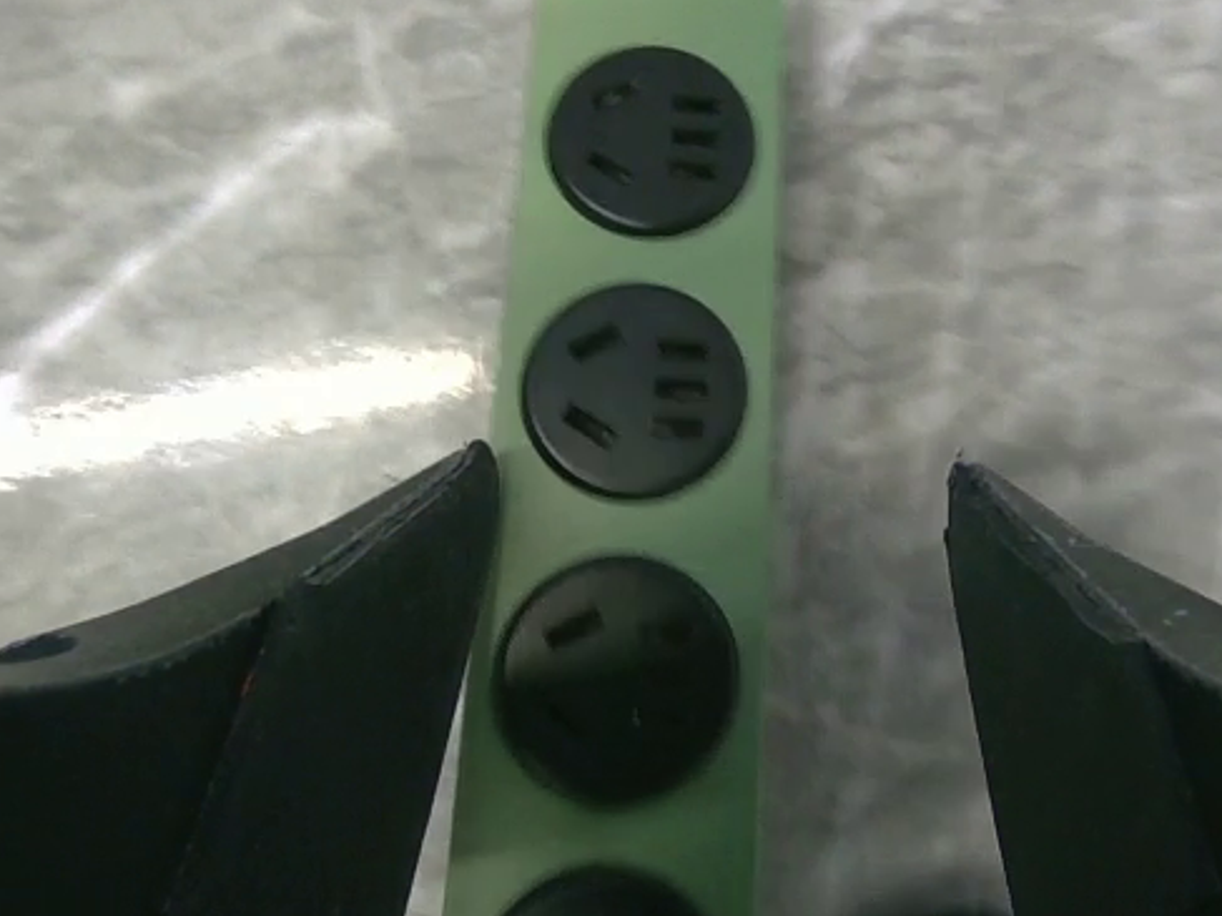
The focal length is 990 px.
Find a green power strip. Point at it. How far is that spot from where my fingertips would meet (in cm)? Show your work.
Where the fingertips would meet: at (720, 479), depth ≈ 14.9 cm
Green power strip: at (603, 844), depth ≈ 14.3 cm
Forward = object depth - fingertip depth = 14.3 - 14.9 = -0.6 cm
Right of the fingertips ≈ -1.7 cm
Down from the fingertips ≈ 5.3 cm
Distance = √(forward² + right² + down²) = √((-0.6)² + (-1.7)² + 5.3²) = 5.6 cm
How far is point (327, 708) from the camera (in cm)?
9.3
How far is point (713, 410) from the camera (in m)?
0.160
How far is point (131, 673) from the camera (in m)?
0.067
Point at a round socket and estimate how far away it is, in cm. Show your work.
Position in the image: (616, 681)
Opposite edges: (527, 768), (704, 591)
Size in pixels = √((704 - 527)² + (768 - 591)²) = 250 px
True size ≈ 3.6 cm
Depth = focal length × true size / size in pixels = 990 × 3.6 / 250 = 14.3 cm
